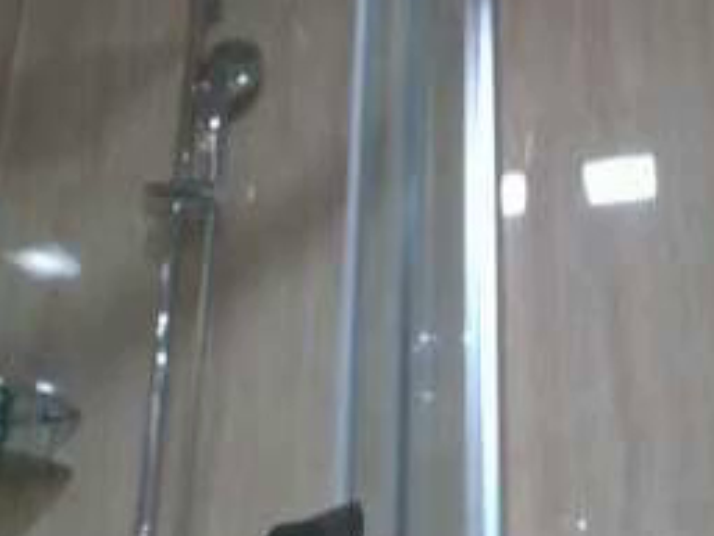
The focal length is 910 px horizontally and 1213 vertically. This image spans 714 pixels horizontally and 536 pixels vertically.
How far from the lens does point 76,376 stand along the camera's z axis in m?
1.536

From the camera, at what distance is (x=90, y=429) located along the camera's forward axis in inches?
59.10

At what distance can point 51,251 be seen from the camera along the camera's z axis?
1.614 metres

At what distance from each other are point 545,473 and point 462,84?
0.462 metres

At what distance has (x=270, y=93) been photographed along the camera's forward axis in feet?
5.147

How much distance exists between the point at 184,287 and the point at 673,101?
2.627 ft

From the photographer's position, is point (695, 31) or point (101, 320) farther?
point (101, 320)

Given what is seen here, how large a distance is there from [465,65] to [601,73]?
219mm

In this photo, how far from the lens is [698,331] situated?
1.242 metres

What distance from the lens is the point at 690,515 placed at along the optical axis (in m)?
1.179

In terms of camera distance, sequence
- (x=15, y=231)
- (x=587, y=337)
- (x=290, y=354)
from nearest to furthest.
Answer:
(x=587, y=337), (x=290, y=354), (x=15, y=231)

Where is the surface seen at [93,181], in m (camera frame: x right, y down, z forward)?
(-0.428, -0.111, 1.629)

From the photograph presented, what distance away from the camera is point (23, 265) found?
5.325ft

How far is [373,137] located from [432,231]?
0.247 metres

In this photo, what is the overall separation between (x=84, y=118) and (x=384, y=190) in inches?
34.33

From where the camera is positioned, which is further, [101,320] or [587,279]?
[101,320]

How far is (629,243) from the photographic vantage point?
131.0cm

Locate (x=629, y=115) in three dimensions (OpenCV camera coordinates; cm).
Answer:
(42.9, -18.1, 136.8)

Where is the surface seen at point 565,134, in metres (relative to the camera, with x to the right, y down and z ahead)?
(0.331, -0.159, 1.391)

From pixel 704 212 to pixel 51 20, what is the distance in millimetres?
1188

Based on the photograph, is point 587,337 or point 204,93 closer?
point 587,337

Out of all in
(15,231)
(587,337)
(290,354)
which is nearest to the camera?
(587,337)

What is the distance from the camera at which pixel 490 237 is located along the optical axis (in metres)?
1.344
